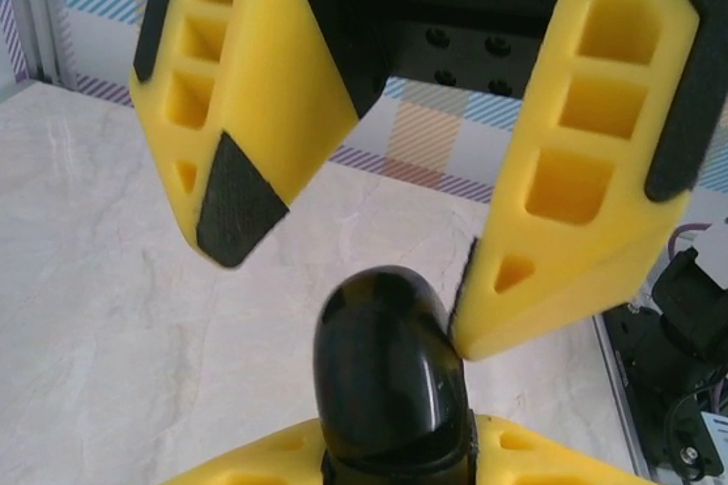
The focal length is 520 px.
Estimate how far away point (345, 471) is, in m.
0.065
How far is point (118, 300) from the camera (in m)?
0.423
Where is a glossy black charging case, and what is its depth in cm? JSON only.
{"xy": [387, 371], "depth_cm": 6.5}
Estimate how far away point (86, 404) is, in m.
0.351
